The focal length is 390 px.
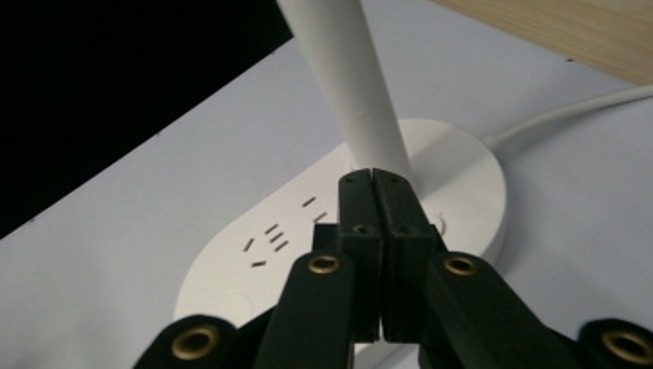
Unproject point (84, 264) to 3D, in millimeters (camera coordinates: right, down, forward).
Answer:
(-178, 59, 289)

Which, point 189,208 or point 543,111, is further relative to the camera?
point 189,208

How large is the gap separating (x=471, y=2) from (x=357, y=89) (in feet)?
0.92

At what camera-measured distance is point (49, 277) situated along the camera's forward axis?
0.29 meters

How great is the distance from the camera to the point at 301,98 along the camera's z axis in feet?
1.01

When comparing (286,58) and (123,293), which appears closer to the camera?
(123,293)

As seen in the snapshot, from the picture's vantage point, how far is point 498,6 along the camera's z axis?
330 millimetres

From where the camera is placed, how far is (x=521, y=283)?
7.14 inches

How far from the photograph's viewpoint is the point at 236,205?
0.884ft

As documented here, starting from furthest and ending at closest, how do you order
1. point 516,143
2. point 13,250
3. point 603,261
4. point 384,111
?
1. point 13,250
2. point 516,143
3. point 603,261
4. point 384,111

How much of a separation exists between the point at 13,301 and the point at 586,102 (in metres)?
0.41

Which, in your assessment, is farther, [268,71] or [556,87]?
[268,71]

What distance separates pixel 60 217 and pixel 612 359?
383 millimetres

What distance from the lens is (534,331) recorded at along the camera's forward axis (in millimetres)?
54

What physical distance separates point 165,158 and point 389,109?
0.24 metres

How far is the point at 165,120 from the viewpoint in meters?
0.42

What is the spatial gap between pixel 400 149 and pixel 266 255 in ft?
0.29

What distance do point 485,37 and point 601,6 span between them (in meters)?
0.10

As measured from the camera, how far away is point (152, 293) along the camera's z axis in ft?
0.83

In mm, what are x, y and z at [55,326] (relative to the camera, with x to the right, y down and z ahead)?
(-182, 95, 266)

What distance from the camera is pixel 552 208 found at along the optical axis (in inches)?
7.69

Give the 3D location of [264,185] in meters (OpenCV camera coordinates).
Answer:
(-0.042, 0.001, 0.271)

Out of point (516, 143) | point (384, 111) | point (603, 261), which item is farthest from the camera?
point (516, 143)
